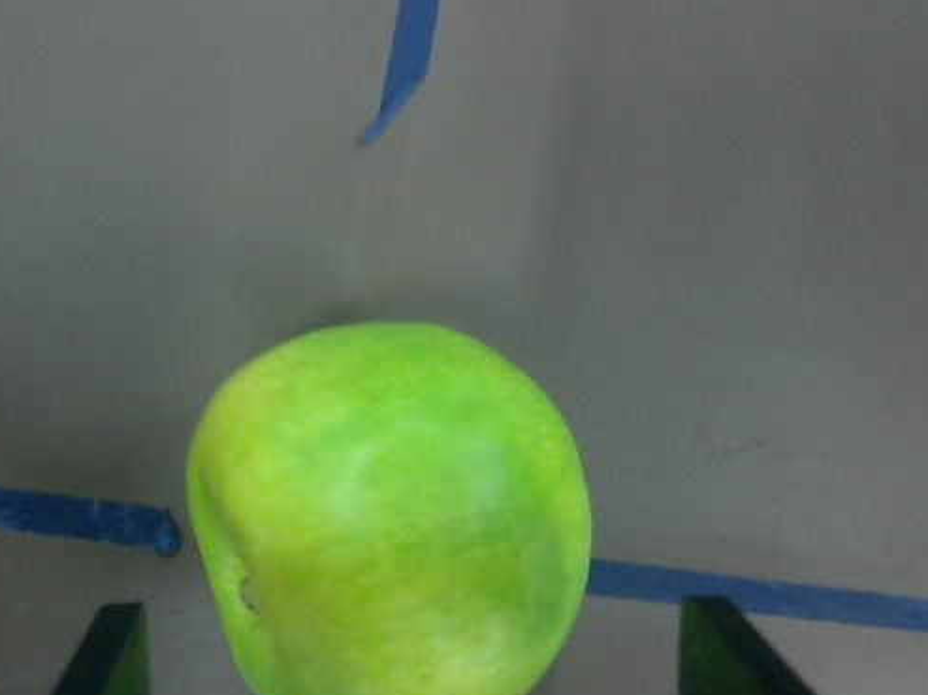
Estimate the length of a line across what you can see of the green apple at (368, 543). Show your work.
Real size ≈ 7.7 cm
Opposite edges: (213, 590), (583, 479)
Apparent size = sqrt((583 - 213)^2 + (590 - 479)^2) = 386 px
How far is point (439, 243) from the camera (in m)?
0.22
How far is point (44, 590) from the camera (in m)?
0.21
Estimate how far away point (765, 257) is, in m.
0.23
